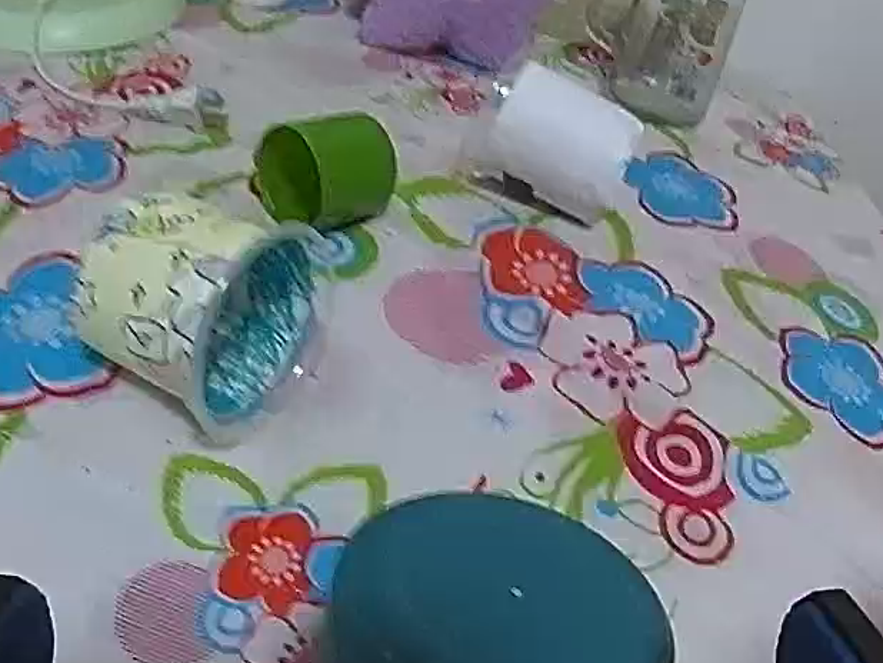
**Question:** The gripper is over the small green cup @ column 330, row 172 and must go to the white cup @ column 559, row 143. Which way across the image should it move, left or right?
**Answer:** right

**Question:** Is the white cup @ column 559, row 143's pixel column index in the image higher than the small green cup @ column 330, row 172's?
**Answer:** yes

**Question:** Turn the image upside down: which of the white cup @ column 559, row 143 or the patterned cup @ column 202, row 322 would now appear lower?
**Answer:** the white cup

